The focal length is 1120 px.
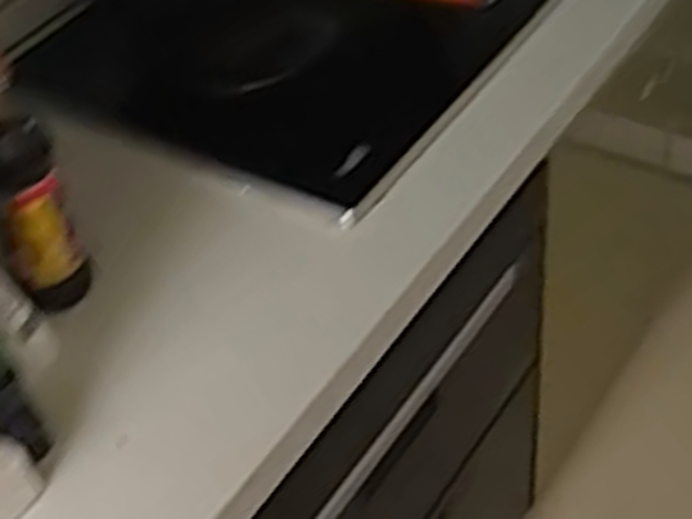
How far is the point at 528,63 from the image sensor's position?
1087 mm

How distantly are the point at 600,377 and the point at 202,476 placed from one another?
120.6 centimetres

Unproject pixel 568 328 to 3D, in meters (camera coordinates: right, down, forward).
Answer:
(0.369, 0.114, 1.858)

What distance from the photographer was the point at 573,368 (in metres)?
1.829

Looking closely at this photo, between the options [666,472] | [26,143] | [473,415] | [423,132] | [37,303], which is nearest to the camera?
[26,143]

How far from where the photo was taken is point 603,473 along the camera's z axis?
1.759 meters

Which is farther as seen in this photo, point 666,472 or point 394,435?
point 666,472

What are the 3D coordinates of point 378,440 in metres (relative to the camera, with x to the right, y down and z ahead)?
(0.030, 0.163, 1.008)

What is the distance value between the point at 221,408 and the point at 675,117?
140.3 centimetres

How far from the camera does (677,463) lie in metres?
1.790

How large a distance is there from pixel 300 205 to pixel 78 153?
204 mm

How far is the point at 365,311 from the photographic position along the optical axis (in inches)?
34.47

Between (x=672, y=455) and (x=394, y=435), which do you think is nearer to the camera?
(x=394, y=435)

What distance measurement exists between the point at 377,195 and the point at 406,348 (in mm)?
153

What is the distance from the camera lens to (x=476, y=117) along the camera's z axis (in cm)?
102.7

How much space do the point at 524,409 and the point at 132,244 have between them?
0.609m

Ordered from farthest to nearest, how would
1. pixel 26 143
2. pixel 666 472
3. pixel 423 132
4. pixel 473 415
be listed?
1. pixel 666 472
2. pixel 473 415
3. pixel 423 132
4. pixel 26 143

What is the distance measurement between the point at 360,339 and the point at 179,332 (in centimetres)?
14.5

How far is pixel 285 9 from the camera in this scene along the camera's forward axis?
42.55 inches

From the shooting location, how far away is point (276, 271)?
3.006ft

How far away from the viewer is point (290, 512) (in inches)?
36.30

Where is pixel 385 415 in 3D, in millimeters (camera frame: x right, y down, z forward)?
(35, 140, 1004)

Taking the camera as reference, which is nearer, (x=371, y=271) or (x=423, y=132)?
(x=371, y=271)
